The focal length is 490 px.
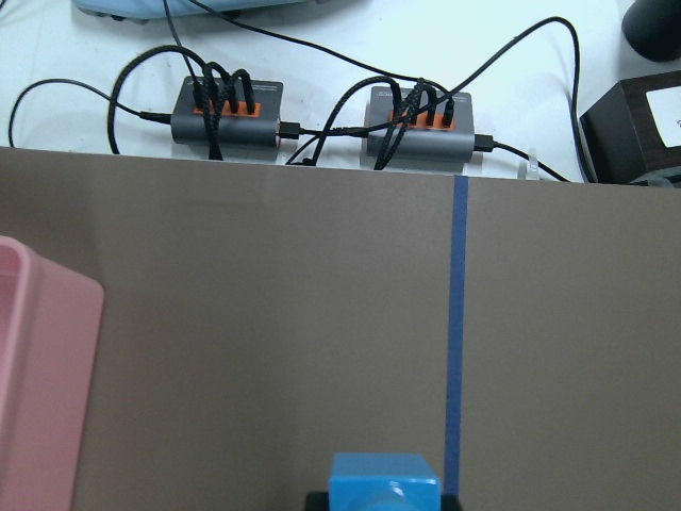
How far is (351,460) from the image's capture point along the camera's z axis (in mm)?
151

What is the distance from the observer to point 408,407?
0.32 metres

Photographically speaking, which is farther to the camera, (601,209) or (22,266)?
(601,209)

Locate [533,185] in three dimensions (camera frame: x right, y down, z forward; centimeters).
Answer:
(13.7, -4.9, 35.0)

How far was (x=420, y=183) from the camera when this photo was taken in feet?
1.15

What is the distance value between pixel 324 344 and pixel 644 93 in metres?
0.33

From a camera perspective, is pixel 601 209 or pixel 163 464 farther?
pixel 601 209

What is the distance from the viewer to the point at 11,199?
342 millimetres

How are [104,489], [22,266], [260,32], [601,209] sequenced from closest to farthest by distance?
[22,266] → [104,489] → [601,209] → [260,32]

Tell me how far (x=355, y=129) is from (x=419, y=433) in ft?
0.84

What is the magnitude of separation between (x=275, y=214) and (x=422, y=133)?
0.546 feet

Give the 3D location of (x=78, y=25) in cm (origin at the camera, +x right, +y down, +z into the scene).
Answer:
(-26.2, -22.7, 48.7)

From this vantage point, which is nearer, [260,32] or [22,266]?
[22,266]

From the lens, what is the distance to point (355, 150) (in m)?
0.46

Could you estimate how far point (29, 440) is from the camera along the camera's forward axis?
9.83 inches

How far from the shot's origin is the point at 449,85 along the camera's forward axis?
0.48m

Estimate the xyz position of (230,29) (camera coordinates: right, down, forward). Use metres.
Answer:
(-0.110, -0.222, 0.486)

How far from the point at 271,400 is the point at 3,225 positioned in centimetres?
22.2

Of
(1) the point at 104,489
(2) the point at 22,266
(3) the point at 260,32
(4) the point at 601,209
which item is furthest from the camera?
(3) the point at 260,32

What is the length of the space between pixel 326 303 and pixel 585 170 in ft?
0.95

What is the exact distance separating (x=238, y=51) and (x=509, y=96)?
266 millimetres

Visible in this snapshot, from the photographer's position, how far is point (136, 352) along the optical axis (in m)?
0.33

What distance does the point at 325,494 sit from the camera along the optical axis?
0.485 feet
